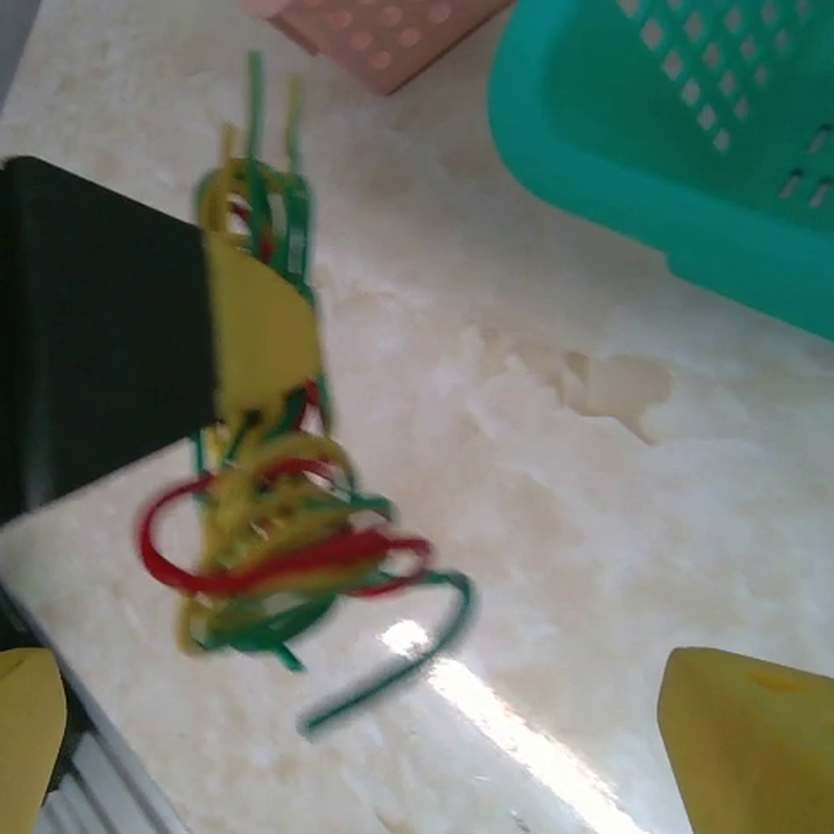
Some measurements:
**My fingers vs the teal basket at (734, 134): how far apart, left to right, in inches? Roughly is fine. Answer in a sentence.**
The off-center distance of the teal basket at (734, 134) from the gripper centerline is 5 in right.

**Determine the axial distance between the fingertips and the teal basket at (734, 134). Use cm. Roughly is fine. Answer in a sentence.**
Moving straight along its axis, the tool tip reaches the level of the teal basket at (734, 134) after 16 cm.

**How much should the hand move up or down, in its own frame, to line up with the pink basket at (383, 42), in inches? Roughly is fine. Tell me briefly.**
The gripper should go 4 in up.

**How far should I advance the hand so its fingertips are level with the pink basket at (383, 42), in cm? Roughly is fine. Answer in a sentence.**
Moving straight along its axis, the tool tip reaches the level of the pink basket at (383, 42) after 25 cm.

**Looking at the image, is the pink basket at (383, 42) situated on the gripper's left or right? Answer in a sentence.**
For alignment with the pink basket at (383, 42), the direction of travel is right.

